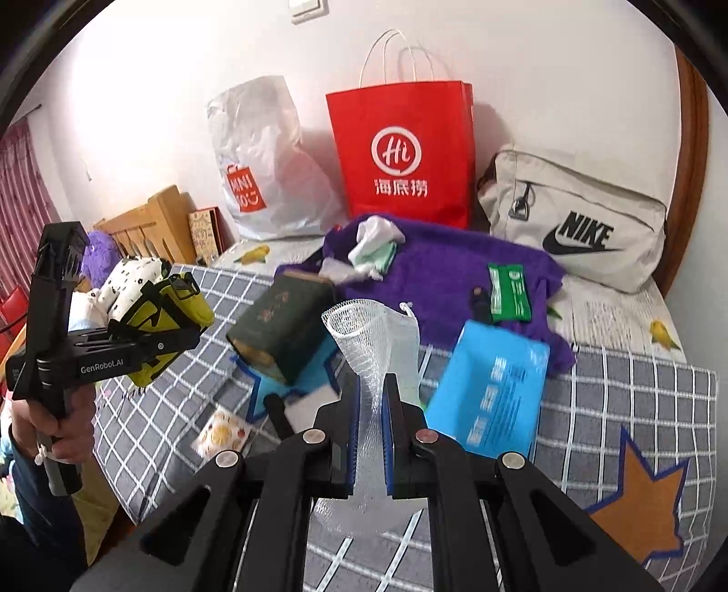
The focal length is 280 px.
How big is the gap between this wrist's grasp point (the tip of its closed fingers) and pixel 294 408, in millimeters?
141

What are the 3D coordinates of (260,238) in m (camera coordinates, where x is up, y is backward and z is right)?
(0.154, -0.558, -0.235)

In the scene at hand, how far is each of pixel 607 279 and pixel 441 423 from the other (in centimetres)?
37.8

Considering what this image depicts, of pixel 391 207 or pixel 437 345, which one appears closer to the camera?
pixel 437 345

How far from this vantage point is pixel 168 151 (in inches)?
27.14

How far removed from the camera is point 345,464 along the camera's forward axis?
6.7 centimetres

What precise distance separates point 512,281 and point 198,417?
442 millimetres

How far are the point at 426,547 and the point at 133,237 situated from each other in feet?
5.285

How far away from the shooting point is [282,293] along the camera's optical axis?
0.313 metres

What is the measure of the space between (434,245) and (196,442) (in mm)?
444

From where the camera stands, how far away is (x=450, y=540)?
39 millimetres

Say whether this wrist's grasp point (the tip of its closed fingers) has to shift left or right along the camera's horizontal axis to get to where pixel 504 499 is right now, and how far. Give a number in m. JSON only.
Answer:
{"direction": "right", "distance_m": 0.032}

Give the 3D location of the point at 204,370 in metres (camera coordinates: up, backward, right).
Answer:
(-0.081, -0.318, -0.218)

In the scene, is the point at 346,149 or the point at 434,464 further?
the point at 346,149

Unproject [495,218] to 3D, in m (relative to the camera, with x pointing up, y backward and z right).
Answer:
(0.154, -0.425, 0.213)

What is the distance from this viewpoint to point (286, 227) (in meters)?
0.509

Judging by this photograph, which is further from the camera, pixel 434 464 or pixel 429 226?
pixel 429 226

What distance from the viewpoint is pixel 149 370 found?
0.581 feet

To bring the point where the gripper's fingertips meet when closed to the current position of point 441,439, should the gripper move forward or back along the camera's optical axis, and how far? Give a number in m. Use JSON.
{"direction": "back", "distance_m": 0.056}

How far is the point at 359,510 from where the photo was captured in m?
0.101

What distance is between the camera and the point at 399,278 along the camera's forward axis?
0.395m

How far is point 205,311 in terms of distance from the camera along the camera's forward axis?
0.667ft

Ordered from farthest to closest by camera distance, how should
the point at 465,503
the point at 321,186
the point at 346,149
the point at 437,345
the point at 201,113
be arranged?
the point at 201,113
the point at 321,186
the point at 346,149
the point at 437,345
the point at 465,503

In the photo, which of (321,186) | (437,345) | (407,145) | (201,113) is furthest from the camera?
(201,113)

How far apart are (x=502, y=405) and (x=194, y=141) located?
1001 millimetres

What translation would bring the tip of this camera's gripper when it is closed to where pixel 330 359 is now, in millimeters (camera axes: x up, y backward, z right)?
(-20, -183, -46)

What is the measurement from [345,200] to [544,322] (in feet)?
1.437
